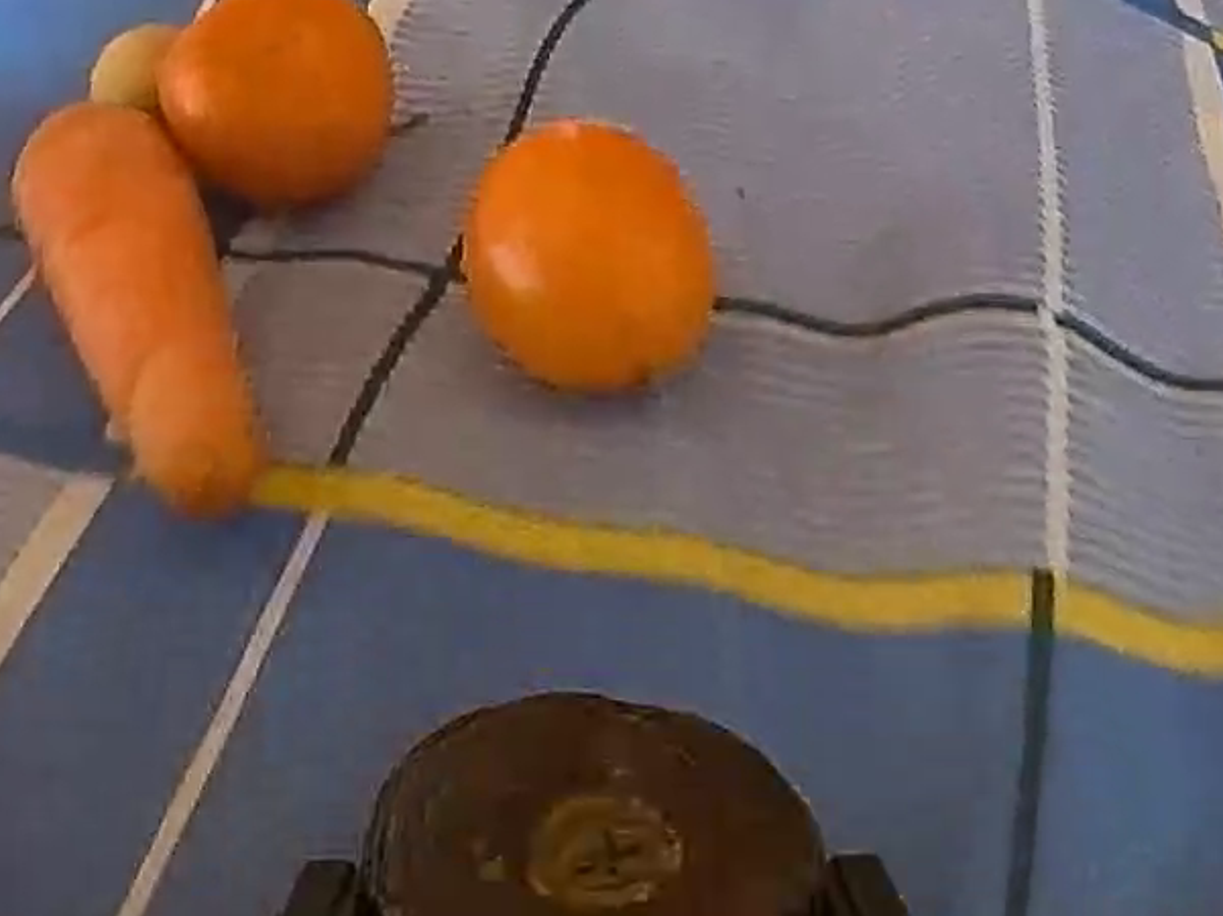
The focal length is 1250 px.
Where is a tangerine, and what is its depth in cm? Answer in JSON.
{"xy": [587, 235], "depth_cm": 15.7}
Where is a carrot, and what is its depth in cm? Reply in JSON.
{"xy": [110, 216], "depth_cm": 17.6}
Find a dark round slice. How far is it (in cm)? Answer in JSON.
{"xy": [587, 878], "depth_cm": 10.5}
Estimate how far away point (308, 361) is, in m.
0.180
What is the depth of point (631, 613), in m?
0.147
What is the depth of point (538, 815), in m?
0.110
